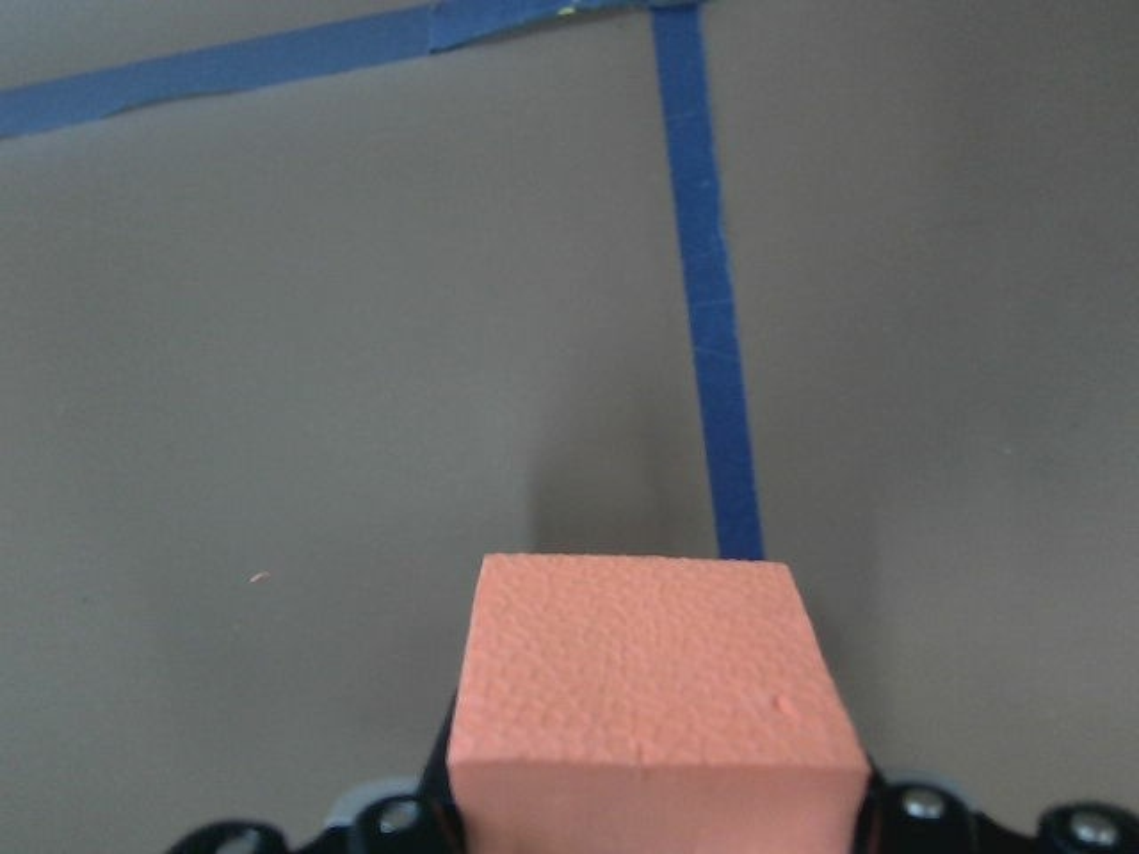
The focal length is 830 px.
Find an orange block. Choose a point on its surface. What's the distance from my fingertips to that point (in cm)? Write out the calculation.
Where the fingertips would meet: pixel (634, 727), depth ~ 16.0 cm
Orange block: pixel (650, 707), depth ~ 11.8 cm
Ahead = object depth - fingertip depth = 11.8 - 16.0 = -4.2 cm
Right of the fingertips ~ -0.1 cm
Down from the fingertips ~ -1.8 cm
Distance = sqrt(ahead**2 + right**2 + down**2) = sqrt((-4.2)**2 + (-0.1)**2 + (-1.8)**2) = 4.6 cm
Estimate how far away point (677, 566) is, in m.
0.153
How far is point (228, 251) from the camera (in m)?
0.181
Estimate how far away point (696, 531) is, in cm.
18.5
